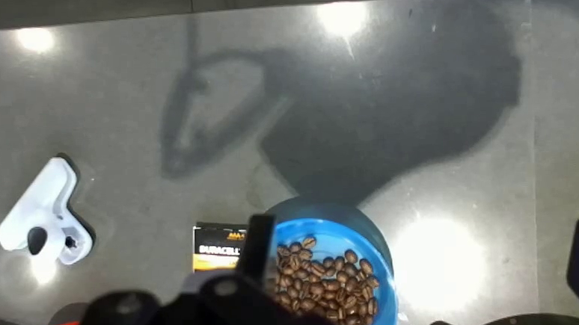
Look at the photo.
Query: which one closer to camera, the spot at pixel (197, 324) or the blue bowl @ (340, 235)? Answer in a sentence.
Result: Of the spot at pixel (197, 324) and the blue bowl @ (340, 235), the one in front from the camera's view is the spot at pixel (197, 324).
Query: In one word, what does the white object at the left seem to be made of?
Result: Plastic
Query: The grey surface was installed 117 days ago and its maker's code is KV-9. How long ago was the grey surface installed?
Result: 117 days ago
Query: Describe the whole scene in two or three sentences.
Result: A shiny grey surface holds a blue bowl of coffee beans, a Duracell package and a white clip. Black parts of a gripper reach in from the bottom edge. A large dark shadow and several bright reflections fall across the surface.
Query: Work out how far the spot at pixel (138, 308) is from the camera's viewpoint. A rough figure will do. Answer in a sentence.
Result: The distance from the camera to the spot at pixel (138, 308) comes out to 11 centimetres.
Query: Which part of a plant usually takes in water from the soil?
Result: The roots
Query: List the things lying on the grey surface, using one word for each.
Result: Clip, bowl, beans, Duracell
